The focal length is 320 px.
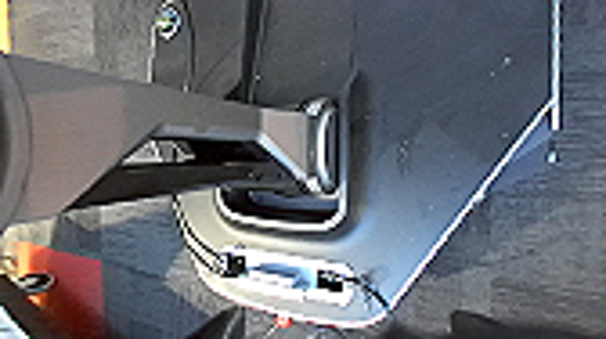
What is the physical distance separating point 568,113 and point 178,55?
73.5cm

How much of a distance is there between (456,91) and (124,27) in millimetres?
1104

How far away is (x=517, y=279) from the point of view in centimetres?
63.0

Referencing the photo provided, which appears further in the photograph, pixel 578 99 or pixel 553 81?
pixel 578 99

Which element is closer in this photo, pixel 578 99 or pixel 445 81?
pixel 445 81

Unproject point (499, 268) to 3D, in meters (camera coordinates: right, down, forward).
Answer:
(0.422, 0.198, 0.643)

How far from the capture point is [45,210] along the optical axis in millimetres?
153

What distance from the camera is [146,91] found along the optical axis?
0.194 m

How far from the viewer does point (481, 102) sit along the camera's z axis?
1.230 ft

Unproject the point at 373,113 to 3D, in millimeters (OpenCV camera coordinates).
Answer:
(108, -80, 430)

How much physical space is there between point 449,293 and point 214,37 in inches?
28.20

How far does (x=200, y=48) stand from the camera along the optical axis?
58.0cm

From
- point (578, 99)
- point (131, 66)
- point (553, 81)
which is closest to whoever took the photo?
point (553, 81)

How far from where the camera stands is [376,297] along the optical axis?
16.14 inches

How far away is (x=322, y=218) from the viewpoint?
1.511ft

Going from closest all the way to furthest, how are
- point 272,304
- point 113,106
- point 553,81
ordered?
point 113,106 → point 553,81 → point 272,304

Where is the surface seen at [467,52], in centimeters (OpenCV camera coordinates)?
(21.2, -14.8, 38.5)

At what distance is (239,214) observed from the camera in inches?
19.45

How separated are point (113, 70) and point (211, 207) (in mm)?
859

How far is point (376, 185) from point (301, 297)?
193 mm

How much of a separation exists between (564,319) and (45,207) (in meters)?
0.819

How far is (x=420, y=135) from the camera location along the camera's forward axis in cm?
40.3

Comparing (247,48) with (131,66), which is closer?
(247,48)
